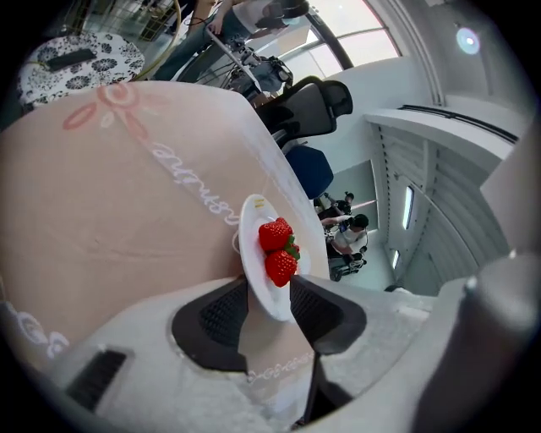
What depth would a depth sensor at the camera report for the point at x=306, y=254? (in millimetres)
292 mm

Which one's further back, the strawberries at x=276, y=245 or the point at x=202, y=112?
the point at x=202, y=112

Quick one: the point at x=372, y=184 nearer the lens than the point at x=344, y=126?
no

